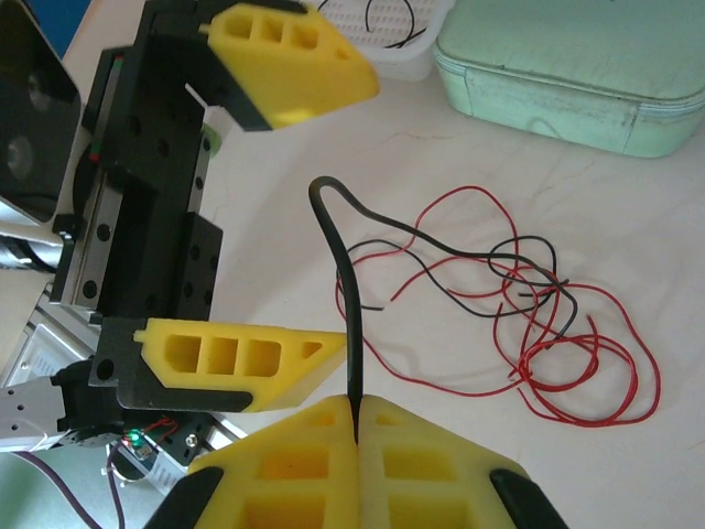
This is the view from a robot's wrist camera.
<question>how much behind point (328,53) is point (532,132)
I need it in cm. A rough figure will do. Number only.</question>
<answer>31</answer>
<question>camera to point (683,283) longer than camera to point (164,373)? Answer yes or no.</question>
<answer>yes</answer>
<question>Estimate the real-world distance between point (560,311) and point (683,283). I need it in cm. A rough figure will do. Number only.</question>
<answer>11</answer>
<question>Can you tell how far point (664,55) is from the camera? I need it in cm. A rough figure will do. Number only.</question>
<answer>35</answer>
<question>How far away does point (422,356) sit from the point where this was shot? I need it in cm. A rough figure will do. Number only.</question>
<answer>46</answer>
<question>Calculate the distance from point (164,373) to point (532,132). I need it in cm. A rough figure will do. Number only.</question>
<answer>46</answer>
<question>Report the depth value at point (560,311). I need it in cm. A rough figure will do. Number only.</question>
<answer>42</answer>
